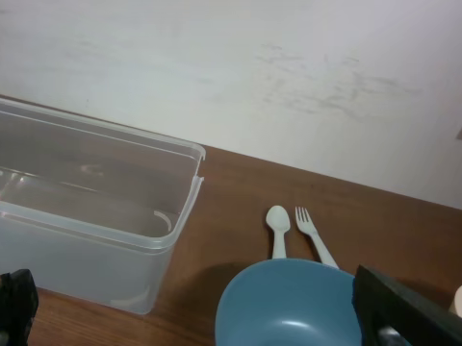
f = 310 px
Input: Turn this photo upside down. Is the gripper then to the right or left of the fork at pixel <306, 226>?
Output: right
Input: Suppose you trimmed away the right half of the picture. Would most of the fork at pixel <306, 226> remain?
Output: no
